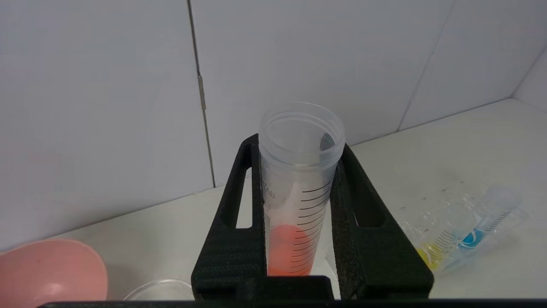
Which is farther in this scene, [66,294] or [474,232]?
[474,232]

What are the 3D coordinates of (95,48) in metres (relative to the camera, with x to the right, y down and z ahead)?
(-0.166, -0.098, 0.259)

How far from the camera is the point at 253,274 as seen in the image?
0.218ft

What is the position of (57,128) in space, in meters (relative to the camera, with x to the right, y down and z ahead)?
(-0.227, -0.025, 0.290)

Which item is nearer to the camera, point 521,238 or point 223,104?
point 223,104

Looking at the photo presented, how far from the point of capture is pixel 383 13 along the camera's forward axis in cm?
37.4

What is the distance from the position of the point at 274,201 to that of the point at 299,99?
0.314 meters

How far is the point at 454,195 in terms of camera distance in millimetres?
460

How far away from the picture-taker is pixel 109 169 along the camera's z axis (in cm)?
34.9

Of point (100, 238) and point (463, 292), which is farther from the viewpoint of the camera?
point (100, 238)

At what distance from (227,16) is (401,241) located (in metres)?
0.287

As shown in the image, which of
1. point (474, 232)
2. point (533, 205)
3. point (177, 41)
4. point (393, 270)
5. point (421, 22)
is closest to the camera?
point (393, 270)

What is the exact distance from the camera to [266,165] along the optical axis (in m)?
0.107

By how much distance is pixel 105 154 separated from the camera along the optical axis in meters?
0.333

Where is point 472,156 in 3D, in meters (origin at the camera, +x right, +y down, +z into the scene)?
(0.394, 0.009, 0.532)

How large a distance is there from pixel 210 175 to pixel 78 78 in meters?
0.219

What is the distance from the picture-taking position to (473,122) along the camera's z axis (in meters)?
0.614

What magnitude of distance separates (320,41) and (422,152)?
32.4cm

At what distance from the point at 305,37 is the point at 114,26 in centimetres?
21.3

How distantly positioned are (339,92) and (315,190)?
0.358 m

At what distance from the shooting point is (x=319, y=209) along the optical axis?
117 mm

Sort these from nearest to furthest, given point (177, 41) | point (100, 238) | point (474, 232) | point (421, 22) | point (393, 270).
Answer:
point (393, 270) < point (177, 41) < point (474, 232) < point (100, 238) < point (421, 22)

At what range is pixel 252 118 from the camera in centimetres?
39.5
